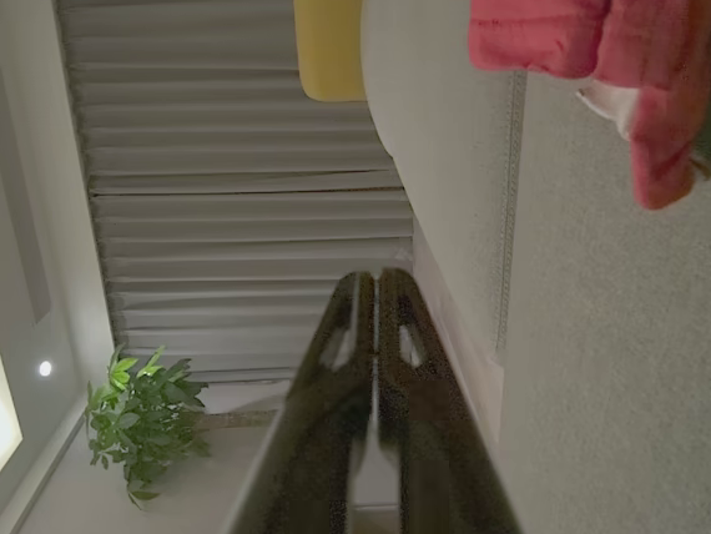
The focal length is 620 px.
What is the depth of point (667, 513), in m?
0.210
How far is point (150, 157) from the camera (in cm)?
382.4
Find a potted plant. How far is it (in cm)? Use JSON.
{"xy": [145, 407], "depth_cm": 341.7}
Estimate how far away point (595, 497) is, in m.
0.268
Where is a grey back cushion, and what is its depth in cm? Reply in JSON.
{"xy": [444, 105], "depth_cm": 70.7}
